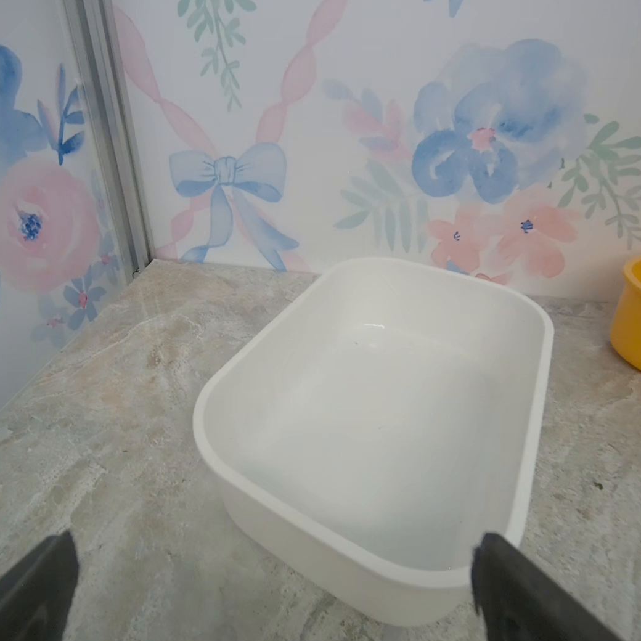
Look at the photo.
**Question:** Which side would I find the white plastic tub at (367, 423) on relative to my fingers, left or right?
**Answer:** Right.

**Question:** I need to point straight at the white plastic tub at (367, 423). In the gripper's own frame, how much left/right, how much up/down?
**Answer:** Right: 2.8 in / down: 4.4 in.

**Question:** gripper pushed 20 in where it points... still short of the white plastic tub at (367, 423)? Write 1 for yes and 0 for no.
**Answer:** 0

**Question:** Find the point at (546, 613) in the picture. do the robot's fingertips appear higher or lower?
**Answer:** Higher.

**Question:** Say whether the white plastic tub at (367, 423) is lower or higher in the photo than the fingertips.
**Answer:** Higher.

